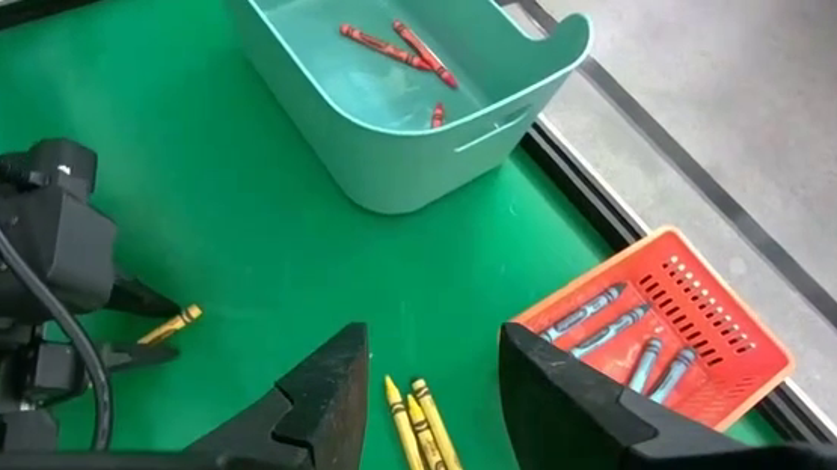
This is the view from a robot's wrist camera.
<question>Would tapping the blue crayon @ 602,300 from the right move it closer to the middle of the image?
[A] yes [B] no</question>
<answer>A</answer>
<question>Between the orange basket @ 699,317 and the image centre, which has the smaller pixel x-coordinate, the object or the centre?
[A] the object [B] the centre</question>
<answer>B</answer>
